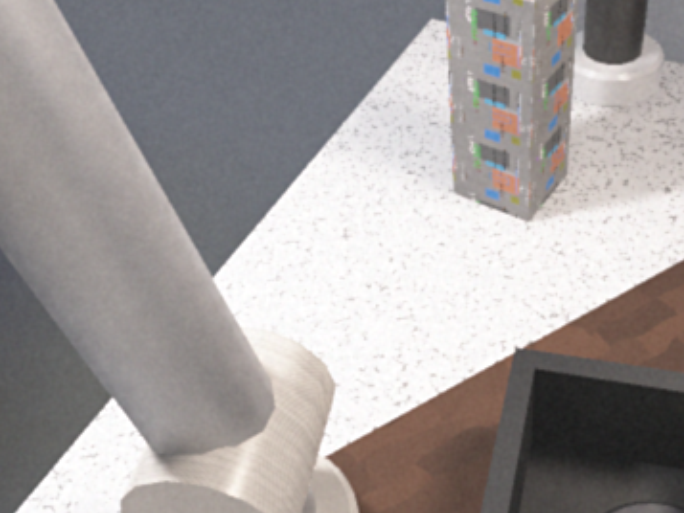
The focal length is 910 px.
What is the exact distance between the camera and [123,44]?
2.729 metres

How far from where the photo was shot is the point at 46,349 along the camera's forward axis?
188.5 cm

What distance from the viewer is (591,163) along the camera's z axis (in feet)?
2.450

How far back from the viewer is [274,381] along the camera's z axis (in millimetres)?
444

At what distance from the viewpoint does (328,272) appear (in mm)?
691

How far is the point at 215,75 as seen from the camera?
255.4 cm

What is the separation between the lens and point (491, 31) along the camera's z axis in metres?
0.607
